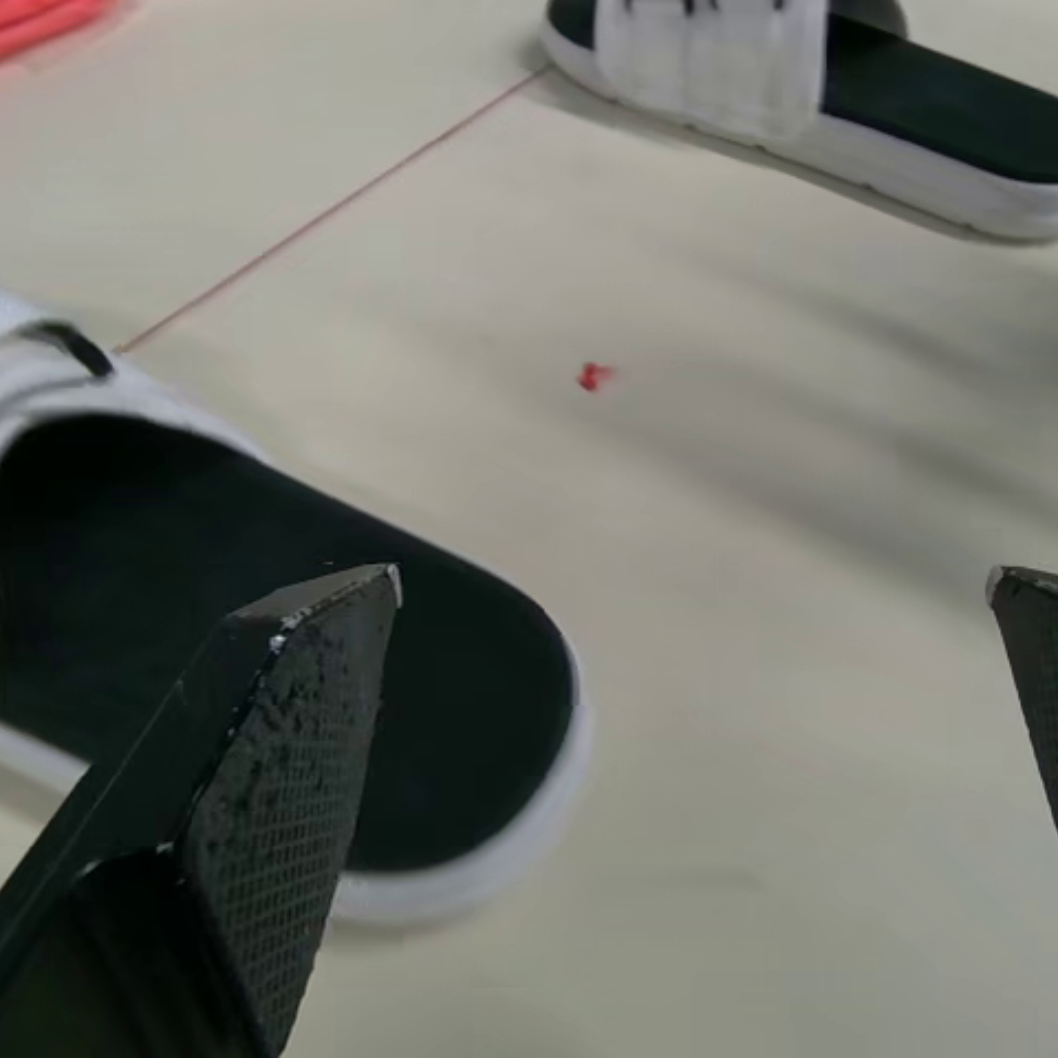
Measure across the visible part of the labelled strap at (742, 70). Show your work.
Physical span ≈ 9.3 cm
Edge pixels: (602, 70), (823, 70)
Span in pixels = 823 - 602 = 221 px
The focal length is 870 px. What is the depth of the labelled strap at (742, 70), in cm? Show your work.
Depth = focal length · physical span / span in pixels = 870 · 9.3 / 221 = 36.6 cm
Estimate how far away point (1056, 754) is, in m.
0.089
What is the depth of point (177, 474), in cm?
20.8
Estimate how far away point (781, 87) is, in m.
0.343
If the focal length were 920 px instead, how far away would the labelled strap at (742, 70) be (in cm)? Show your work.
Depth = focal length · physical span / span in pixels = 920 · 9.3 / 221 = 38.7 cm
